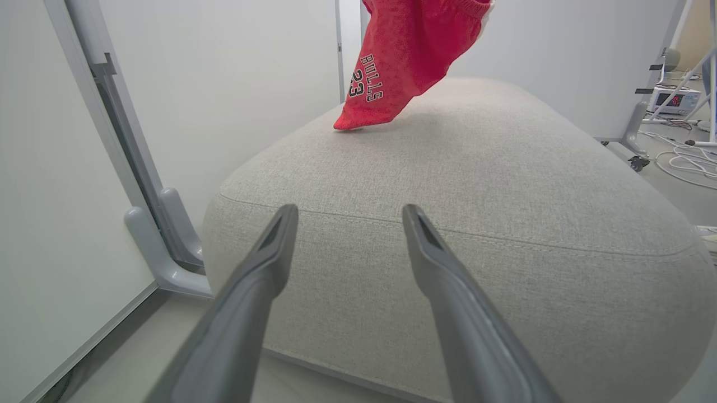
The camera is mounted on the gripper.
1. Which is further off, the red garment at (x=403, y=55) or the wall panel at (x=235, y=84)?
The wall panel is the farther one.
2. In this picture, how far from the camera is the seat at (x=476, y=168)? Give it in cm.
Close to 29.7cm.
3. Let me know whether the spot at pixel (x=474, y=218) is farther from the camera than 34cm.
no
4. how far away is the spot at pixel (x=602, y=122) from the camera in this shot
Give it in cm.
The depth is 115.0cm.
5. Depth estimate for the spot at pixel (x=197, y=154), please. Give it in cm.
63.9cm from the camera.
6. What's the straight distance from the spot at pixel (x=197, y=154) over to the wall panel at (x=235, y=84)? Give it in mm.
It comes to 224mm.
